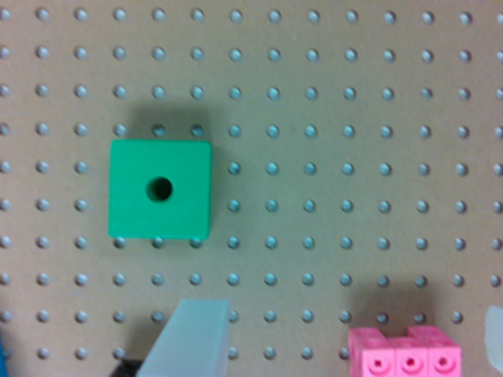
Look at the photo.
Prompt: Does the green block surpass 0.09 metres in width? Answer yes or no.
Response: no

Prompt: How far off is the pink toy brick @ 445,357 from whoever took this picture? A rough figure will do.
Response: It's 0.29 metres away.

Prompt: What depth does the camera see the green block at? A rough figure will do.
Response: Depth: 0.31 metres.

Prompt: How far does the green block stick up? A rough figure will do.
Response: It's 0.03 metres tall.

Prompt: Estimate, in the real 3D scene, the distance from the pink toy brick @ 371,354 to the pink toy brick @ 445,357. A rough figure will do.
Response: Looks like 0.04 metres.

